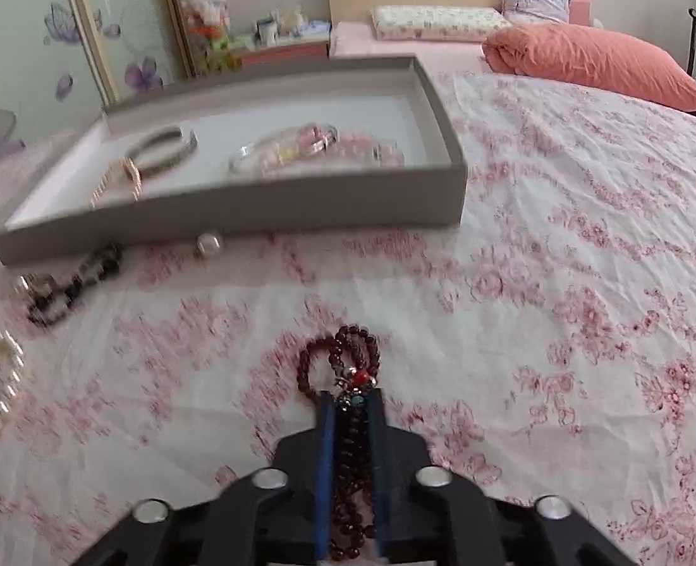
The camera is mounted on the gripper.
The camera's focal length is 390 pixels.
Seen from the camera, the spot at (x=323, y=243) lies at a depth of 7 inches.
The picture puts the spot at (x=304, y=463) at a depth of 3 inches.
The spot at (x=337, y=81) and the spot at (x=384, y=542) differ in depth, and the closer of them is the spot at (x=384, y=542).
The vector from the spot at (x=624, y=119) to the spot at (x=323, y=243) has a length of 13 inches.
